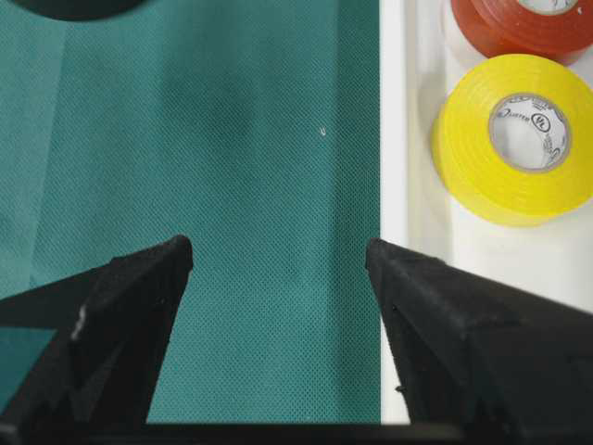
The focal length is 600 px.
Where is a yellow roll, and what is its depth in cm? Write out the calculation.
Position in the image: (507, 194)
Opposite edges: (512, 55), (512, 225)
Size in the image = 225 − 55 = 170 px
True size ≈ 7.4 cm
Distance from the camera = focal length × true size ÷ size in the image = 600 × 7.4 ÷ 170 = 26.1 cm
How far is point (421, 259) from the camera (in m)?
0.129
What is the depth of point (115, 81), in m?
0.265
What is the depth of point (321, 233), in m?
0.258
